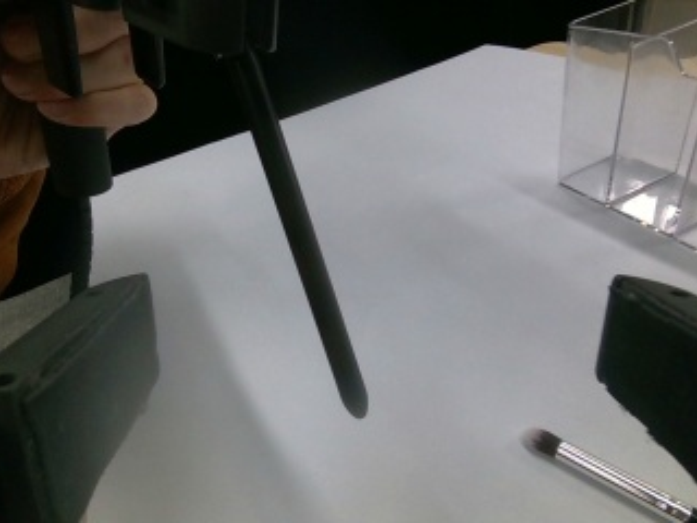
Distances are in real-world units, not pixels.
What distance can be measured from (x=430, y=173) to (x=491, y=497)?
245mm

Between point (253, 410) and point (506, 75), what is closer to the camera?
point (253, 410)

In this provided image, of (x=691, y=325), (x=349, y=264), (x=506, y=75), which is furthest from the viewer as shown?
(x=506, y=75)

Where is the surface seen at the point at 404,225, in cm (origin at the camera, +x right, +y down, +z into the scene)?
(3.6, -2.4, 31.3)

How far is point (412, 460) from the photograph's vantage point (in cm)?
18.6

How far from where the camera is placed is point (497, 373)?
211 mm

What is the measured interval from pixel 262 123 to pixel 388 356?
0.149 m

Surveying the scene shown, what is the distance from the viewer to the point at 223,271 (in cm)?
31.2

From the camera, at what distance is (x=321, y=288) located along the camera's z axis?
11.5cm

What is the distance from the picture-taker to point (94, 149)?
0.194m

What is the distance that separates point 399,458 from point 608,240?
171 mm

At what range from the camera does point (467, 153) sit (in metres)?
0.376

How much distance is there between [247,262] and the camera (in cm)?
31.4

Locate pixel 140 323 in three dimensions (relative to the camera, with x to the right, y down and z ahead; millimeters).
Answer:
(-36, 11, 80)

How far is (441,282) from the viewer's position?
26.4cm

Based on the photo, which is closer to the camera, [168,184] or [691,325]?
[691,325]

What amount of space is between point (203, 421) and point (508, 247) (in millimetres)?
189
